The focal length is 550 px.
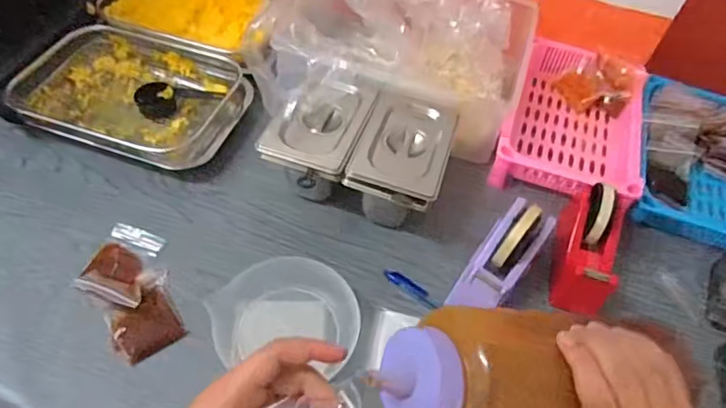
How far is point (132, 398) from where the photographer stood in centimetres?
59.4

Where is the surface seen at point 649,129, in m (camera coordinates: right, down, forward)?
(0.424, -0.110, 0.809)

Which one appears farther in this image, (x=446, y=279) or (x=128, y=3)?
(x=128, y=3)

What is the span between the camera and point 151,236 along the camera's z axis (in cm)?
70.7

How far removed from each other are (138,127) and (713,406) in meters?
0.84

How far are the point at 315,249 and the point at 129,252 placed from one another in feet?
0.77

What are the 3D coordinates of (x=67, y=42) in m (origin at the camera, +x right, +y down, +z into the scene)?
(-0.454, -0.249, 0.840)

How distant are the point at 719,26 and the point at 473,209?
955 millimetres

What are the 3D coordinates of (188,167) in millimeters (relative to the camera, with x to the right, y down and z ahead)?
(-247, -52, 774)

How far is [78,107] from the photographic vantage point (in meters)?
0.81

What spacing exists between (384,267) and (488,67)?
1.099 feet

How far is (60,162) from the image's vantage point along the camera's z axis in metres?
0.77

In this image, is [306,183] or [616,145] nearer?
[306,183]

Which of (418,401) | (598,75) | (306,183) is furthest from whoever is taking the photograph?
(598,75)

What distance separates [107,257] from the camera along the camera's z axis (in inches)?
26.78

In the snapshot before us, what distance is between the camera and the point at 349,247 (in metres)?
0.73

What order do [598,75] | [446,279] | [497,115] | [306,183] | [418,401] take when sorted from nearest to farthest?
[418,401]
[306,183]
[446,279]
[497,115]
[598,75]

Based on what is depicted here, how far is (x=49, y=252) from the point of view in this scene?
2.241ft

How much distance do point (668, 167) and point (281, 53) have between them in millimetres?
581

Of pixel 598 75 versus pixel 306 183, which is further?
pixel 598 75

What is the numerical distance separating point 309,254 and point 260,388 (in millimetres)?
400

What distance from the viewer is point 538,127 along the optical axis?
86.7 centimetres

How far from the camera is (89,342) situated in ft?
2.02
